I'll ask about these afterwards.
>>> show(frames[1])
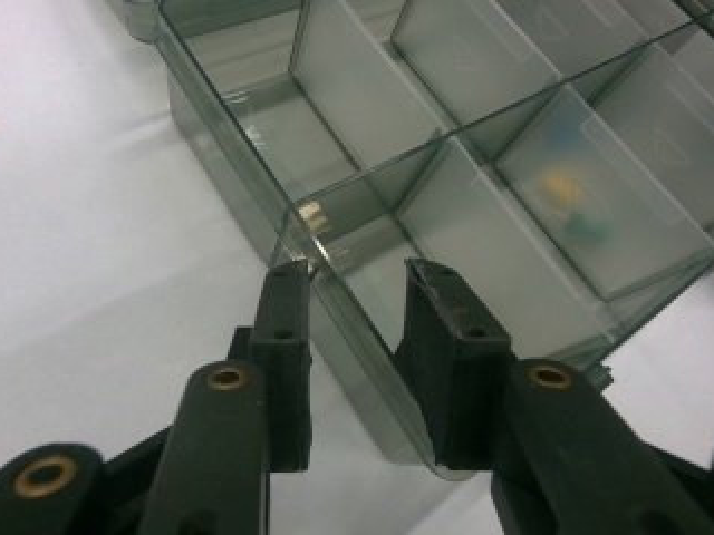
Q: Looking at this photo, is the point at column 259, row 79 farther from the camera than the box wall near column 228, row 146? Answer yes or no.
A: yes
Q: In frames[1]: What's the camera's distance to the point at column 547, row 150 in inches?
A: 6.4 inches
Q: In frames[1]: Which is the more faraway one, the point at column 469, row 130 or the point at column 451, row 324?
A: the point at column 469, row 130
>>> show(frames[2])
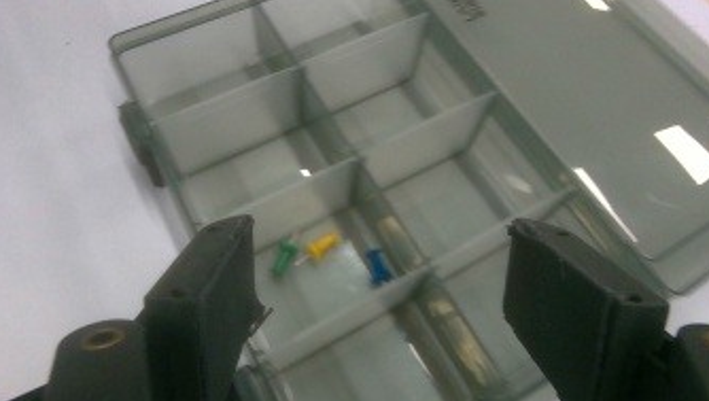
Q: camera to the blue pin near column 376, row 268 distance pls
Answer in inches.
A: 7.5 inches
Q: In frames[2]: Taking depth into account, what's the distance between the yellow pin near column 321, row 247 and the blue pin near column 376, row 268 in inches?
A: 1.0 inches
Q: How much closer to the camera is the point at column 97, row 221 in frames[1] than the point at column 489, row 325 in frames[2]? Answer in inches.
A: 2.1 inches
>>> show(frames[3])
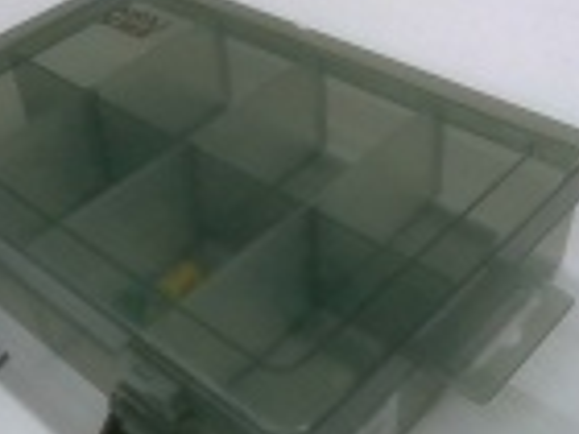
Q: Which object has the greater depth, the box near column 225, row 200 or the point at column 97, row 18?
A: the point at column 97, row 18
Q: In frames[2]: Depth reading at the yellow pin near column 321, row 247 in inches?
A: 7.6 inches
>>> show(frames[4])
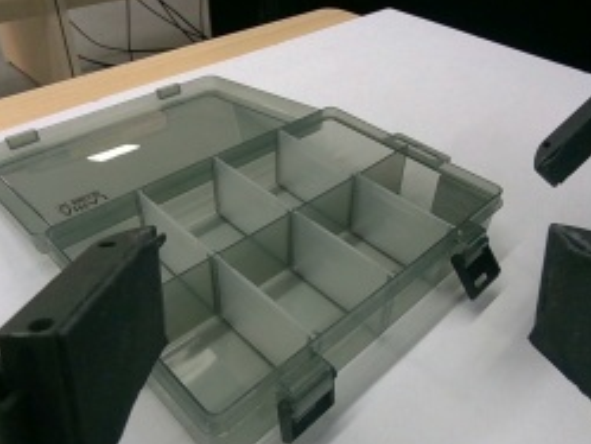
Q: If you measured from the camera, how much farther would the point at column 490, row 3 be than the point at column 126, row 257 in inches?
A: 36.8 inches
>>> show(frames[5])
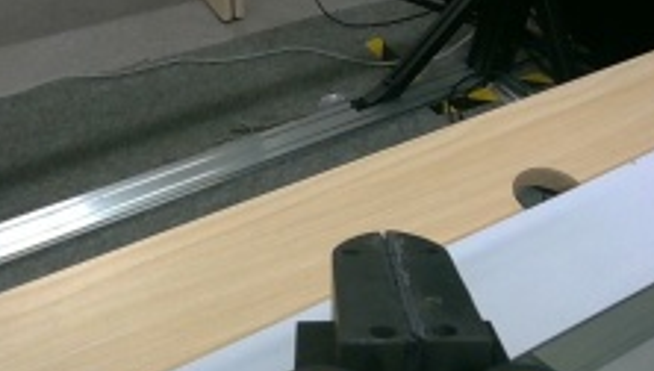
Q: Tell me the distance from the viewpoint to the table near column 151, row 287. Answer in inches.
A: 13.7 inches
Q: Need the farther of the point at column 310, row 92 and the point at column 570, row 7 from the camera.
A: the point at column 310, row 92
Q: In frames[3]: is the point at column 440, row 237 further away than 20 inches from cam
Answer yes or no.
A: no
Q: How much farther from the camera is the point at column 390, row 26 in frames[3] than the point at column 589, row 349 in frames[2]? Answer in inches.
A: 12.8 inches
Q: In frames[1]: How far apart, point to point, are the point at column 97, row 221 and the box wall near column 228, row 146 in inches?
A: 2.4 inches
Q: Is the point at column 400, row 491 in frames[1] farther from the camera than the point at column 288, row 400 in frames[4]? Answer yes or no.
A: no
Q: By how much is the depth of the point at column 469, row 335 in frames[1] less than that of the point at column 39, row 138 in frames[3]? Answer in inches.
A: 8.5 inches
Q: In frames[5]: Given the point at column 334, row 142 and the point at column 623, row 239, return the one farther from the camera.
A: the point at column 334, row 142
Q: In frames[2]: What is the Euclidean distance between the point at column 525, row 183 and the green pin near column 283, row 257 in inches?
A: 4.5 inches
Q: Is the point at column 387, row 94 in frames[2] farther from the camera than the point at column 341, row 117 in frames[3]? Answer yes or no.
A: no
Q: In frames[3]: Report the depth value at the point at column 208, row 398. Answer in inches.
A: 7.7 inches
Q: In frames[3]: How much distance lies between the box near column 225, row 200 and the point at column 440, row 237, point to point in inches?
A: 2.9 inches
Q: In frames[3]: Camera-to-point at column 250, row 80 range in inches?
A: 13.4 inches
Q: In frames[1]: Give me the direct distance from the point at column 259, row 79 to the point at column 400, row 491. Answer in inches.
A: 5.5 inches
